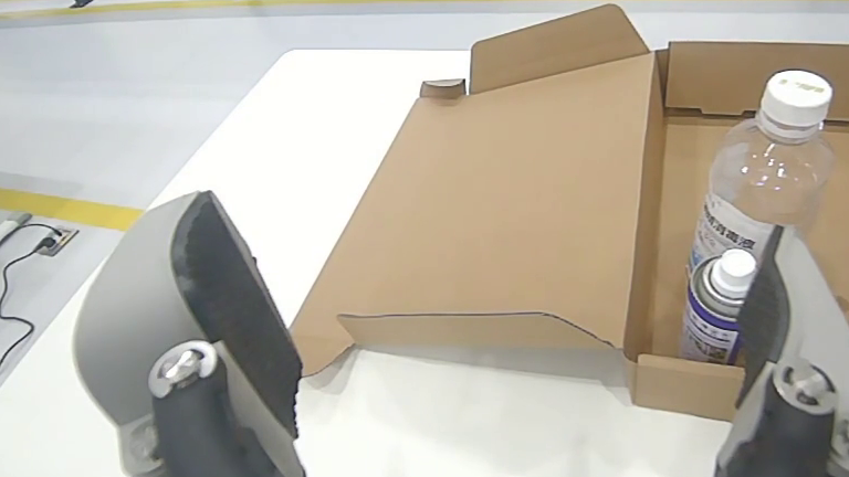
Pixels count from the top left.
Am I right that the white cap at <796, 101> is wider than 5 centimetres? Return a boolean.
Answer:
False
